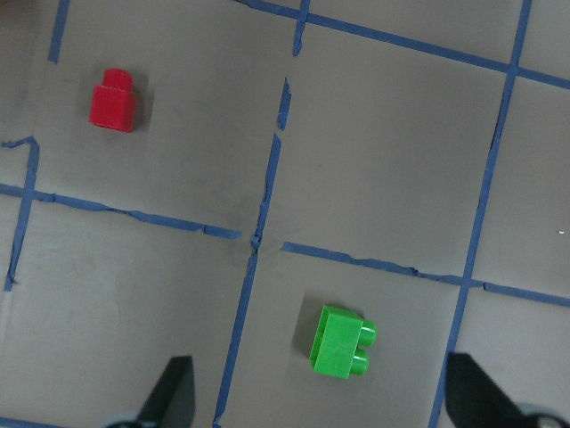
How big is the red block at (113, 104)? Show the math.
Real span: about 6.0 cm
Opposite edges: (110, 129), (118, 69)
Apparent span = sqrt((118 - 110)^2 + (129 - 69)^2) = 61 px
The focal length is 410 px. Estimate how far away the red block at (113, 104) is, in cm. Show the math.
Depth = focal length * real span / apparent span = 410 * 6.0 / 61 = 40.3 cm
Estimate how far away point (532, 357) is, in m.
0.477
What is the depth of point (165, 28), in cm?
42.3
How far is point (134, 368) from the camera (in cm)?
43.9
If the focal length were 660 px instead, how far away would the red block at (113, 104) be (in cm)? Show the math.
Depth = focal length * real span / apparent span = 660 * 6.0 / 61 = 64.9 cm
